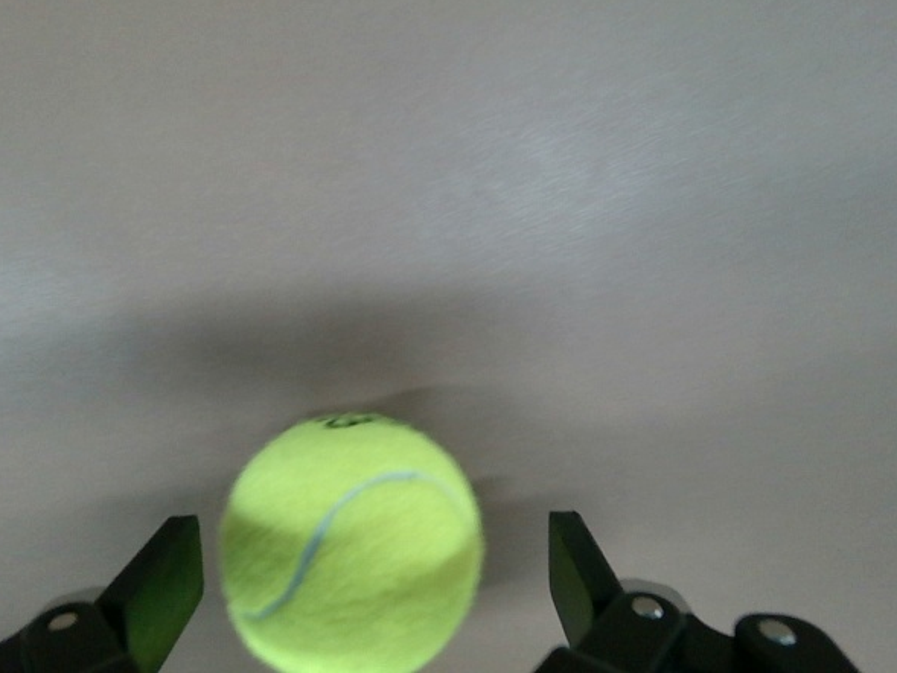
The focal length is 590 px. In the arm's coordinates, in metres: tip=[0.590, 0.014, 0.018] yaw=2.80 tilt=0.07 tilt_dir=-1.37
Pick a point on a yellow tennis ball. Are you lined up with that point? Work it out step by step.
Yellow tennis ball: at (352, 527)
Going straight down, the gripper lands at: (376, 524)
Error right in the picture ~ -0.002 m
Error up in the picture ~ 0.014 m
Picture right, in the arm's axes = (cos(yaw), sin(yaw)) = (cos(2.80), sin(2.80)) = (-0.942, 0.335)
Picture up, in the arm's axes = (-sin(yaw), cos(yaw)) = (-0.335, -0.942)
Move = error right * picture right + error up * picture up = -0.002 * (-0.942, 0.335) + 0.014 * (-0.335, -0.942) = (-0.003, -0.014) m
Goal = tip + move = (0.590, 0.014) + (-0.003, -0.014) = (0.587, 0.000) m
Length of the move = sqrt((-0.003)**2 + (-0.014)**2) = 0.014 m
Lined up (within 0.02 m)? 0.014 < 0.02, so yes
